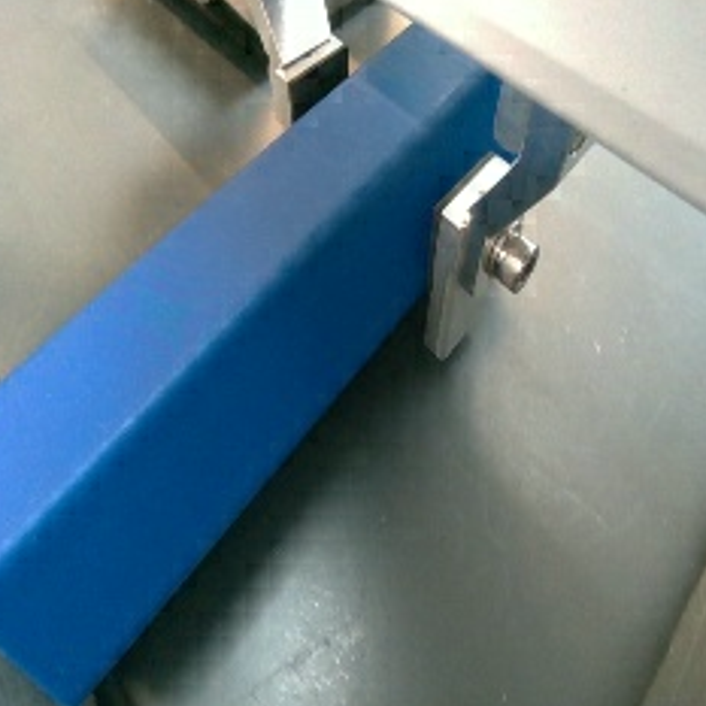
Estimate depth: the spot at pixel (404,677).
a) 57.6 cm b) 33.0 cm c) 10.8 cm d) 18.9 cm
c)
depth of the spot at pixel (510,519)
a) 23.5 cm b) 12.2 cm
b)
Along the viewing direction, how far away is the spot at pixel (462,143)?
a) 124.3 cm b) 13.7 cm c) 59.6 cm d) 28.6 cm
b)
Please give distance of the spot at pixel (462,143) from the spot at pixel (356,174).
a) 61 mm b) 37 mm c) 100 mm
b)
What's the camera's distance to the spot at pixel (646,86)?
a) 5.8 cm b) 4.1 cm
a)
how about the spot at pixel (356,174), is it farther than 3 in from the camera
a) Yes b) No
a)
